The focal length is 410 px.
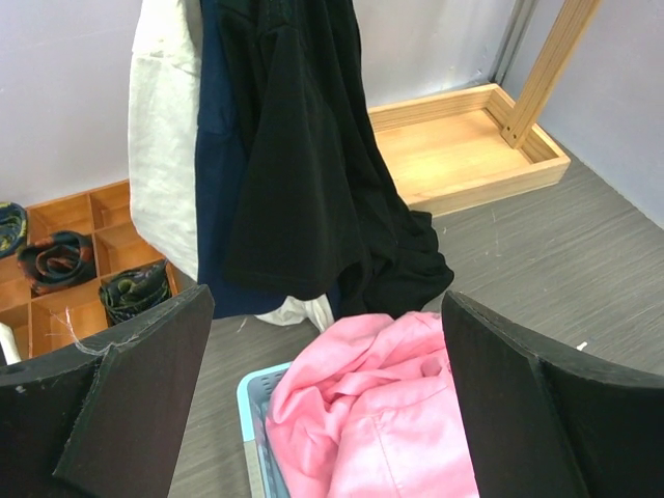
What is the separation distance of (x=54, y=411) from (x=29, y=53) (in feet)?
2.027

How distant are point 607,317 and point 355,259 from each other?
1.348 feet

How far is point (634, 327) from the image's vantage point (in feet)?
1.820

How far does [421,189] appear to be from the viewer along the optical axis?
693 mm

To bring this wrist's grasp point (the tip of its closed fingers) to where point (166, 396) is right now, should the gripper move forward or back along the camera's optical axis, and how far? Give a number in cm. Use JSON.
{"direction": "back", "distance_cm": 4.0}

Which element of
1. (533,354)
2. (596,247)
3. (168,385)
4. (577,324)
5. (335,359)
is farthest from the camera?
(596,247)

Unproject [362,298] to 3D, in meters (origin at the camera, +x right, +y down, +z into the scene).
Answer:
(0.037, 0.059, 0.504)

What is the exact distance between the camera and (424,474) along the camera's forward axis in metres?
0.354

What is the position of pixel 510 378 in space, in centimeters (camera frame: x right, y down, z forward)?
(4.1, 2.9, 9.3)

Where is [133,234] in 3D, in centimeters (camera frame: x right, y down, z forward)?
(-29.7, -2.4, 60.4)

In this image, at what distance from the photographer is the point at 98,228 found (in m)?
0.596

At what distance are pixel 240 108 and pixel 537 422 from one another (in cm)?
20.5

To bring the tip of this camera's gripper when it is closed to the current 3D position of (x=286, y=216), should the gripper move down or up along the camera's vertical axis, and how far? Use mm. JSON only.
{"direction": "up", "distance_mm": 40}

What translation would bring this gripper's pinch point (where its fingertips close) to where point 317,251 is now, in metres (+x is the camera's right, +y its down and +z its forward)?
(-0.008, -0.016, 0.149)

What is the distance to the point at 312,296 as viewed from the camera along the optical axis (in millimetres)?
332

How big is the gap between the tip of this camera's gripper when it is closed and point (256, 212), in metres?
0.128

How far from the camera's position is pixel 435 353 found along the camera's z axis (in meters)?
0.459

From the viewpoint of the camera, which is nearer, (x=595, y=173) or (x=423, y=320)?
(x=423, y=320)

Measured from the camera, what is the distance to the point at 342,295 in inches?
18.60

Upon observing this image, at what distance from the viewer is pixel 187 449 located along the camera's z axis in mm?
456

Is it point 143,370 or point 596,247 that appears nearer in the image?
point 143,370

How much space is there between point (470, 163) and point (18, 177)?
74.0 centimetres

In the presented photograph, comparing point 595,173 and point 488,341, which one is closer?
point 488,341

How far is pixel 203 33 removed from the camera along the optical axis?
20.9 centimetres

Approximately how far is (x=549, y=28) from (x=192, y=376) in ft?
3.062

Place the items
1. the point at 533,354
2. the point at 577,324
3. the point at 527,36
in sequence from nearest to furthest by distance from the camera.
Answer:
1. the point at 533,354
2. the point at 577,324
3. the point at 527,36

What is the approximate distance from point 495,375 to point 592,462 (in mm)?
36
